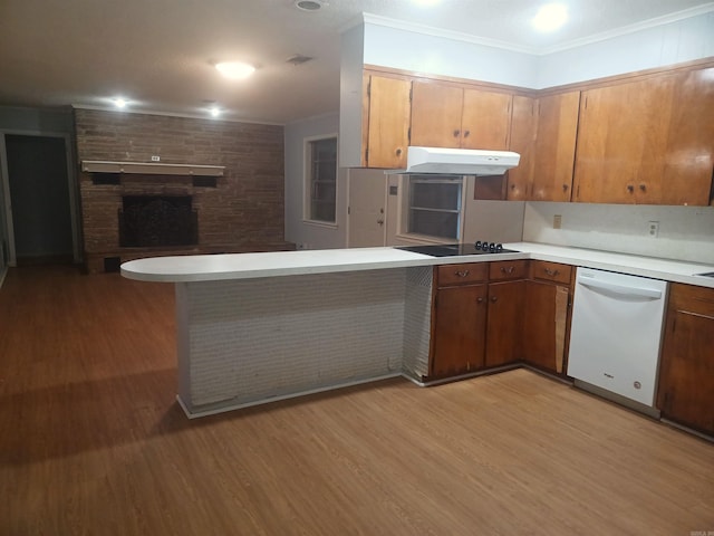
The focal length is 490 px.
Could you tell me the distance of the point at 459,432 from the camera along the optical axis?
8.86ft

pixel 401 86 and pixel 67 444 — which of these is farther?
pixel 401 86

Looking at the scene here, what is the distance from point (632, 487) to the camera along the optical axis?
7.32 ft

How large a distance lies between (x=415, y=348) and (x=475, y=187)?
1438 millimetres

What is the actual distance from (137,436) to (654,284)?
2972 millimetres

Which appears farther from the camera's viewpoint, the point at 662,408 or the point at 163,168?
the point at 163,168

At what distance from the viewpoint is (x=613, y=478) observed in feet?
7.54

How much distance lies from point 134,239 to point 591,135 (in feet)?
21.3

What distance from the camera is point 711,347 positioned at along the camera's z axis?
8.48 ft

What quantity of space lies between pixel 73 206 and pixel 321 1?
21.6 feet

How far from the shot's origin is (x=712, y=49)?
9.30 feet

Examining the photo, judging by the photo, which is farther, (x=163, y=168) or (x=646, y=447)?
(x=163, y=168)

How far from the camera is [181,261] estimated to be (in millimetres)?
2736

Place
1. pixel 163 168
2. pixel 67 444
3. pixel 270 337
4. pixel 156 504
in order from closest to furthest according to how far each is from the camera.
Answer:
pixel 156 504
pixel 67 444
pixel 270 337
pixel 163 168

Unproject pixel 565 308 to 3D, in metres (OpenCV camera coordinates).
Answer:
(1.42, 0.28, 3.33)

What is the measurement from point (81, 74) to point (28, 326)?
2475 mm

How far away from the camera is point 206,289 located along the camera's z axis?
8.96ft

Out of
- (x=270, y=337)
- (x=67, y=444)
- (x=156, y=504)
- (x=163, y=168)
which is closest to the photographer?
(x=156, y=504)

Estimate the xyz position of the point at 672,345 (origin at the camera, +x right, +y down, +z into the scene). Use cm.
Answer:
(177, 43, 275)

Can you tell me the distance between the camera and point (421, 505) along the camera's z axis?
6.81 ft

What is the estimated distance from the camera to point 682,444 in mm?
2613

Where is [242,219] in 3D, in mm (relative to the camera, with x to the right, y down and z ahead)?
(-1913, -812, 8195)

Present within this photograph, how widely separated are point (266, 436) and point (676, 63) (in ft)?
10.7
